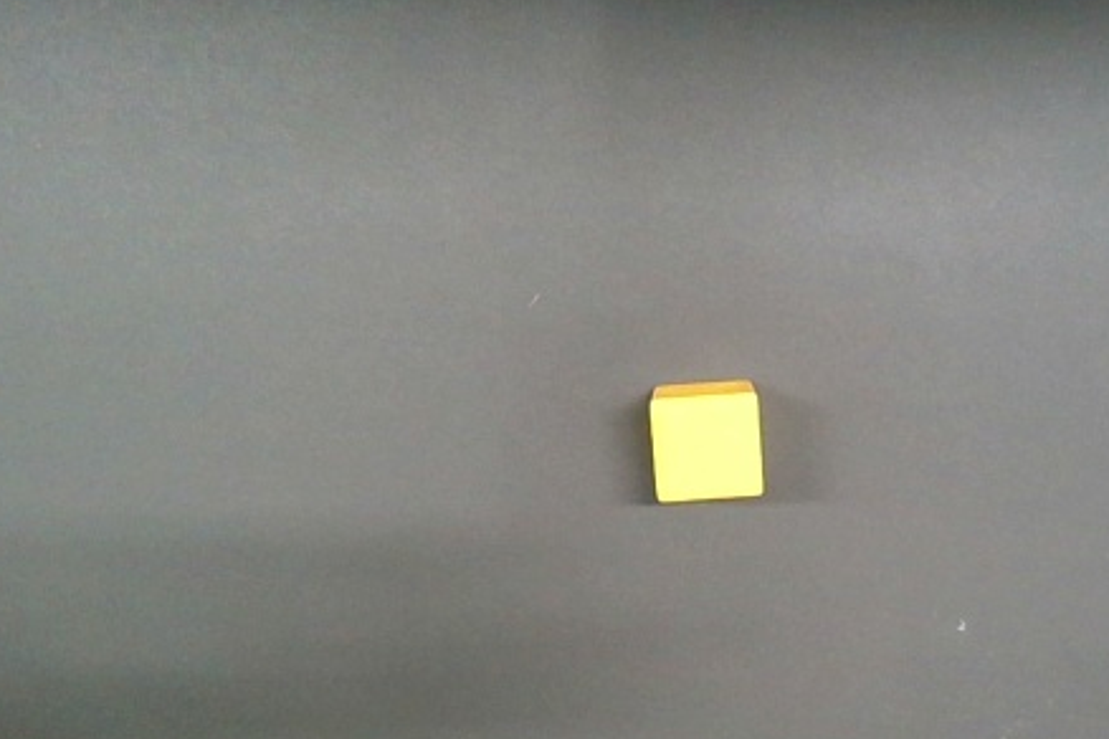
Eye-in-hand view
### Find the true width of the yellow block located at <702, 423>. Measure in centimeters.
5.0 cm.

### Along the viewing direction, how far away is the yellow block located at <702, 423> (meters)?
0.461 m.

